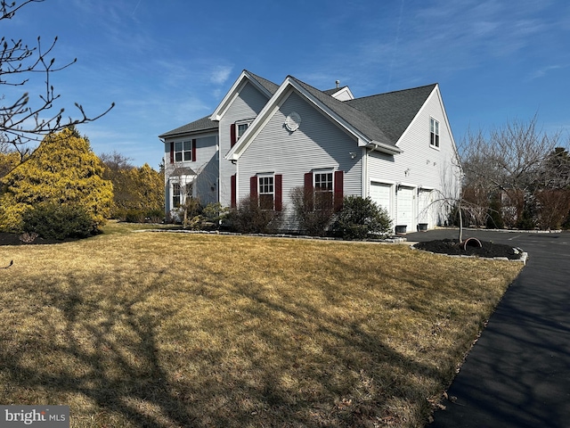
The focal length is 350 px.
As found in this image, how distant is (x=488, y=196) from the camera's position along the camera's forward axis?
2291 cm

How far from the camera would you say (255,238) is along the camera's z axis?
13.9 m

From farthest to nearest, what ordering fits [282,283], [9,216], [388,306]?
[9,216] → [282,283] → [388,306]

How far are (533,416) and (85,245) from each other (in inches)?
489

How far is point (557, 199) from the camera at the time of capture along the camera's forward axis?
18281 millimetres

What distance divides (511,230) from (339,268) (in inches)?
620

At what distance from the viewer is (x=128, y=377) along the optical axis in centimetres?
318

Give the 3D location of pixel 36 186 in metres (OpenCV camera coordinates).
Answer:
(-9.57, -1.05, 13.50)

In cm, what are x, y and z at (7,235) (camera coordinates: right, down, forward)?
(-1031, 81, 1301)

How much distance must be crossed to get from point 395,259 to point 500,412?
6.38 meters

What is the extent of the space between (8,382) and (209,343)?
1.79 meters

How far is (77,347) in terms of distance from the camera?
3824mm

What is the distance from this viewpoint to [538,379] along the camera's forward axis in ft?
10.4

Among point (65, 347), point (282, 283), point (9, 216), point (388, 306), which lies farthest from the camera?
point (9, 216)

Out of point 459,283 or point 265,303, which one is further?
point 459,283

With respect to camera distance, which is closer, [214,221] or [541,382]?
[541,382]

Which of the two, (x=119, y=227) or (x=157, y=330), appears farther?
(x=119, y=227)

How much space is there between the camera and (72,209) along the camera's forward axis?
13.2m

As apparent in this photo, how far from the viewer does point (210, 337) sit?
4055 mm

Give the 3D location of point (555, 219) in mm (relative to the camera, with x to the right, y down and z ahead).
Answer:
(14450, 309, 18703)

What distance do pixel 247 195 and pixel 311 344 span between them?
1400 cm

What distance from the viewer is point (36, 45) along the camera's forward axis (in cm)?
229

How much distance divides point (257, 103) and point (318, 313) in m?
17.0
